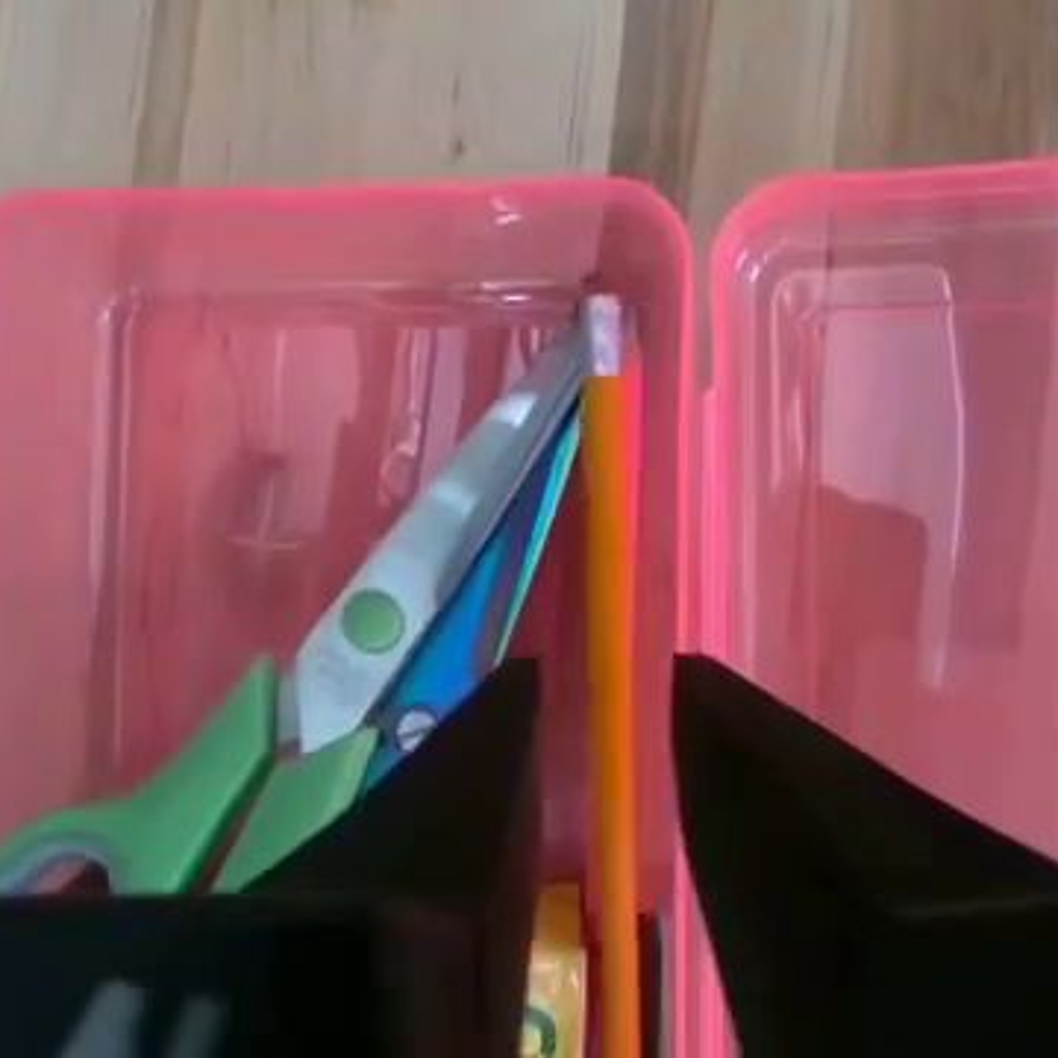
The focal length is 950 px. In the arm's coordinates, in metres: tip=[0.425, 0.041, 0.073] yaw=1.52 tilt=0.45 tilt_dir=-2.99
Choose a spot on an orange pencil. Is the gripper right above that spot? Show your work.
Orange pencil: at (612, 630)
Spot straight below the gripper: (620, 665)
Offset right in the image ~ -0.001 m
Offset up in the image ~ 0.006 m
Image right, in the arm's axes = (cos(yaw), sin(yaw)) = (cos(1.52), sin(1.52)) = (0.051, 0.999)
Image up, in the arm's axes = (-sin(yaw), cos(yaw)) = (-0.999, 0.051)
Move = offset right * image right + offset up * image up = -0.001 * (0.051, 0.999) + 0.006 * (-0.999, 0.051) = (-0.006, -0.001) m
Goal = tip + move = (0.425, 0.041) + (-0.006, -0.001) = (0.419, 0.040) m
Length of the move = sqrt((-0.006)**2 + (-0.001)**2) = 0.006 m
Lined up (within 0.02 m)? 0.006 < 0.02, so yes
